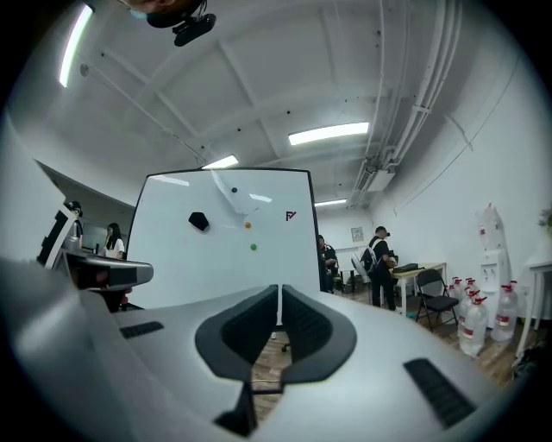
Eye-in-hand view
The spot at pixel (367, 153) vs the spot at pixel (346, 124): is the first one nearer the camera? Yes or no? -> no
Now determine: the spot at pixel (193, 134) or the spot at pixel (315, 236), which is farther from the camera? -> the spot at pixel (193, 134)
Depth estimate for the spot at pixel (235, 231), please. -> roughly 68.3 cm
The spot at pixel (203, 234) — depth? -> roughly 65.6 cm
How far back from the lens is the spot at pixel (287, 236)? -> roughly 70.5 cm
